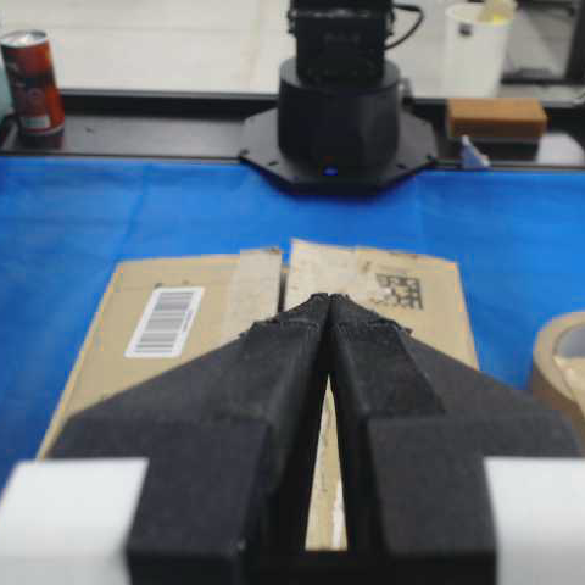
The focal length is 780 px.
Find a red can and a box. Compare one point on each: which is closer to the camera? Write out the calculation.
Red can: pixel (31, 81), depth ≈ 89.3 cm
Box: pixel (191, 321), depth ≈ 40.7 cm
Depths: 40.7 < 89.3
Closer to the camera: box
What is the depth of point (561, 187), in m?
0.800
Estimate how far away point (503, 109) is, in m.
0.925
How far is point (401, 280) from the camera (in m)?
0.436
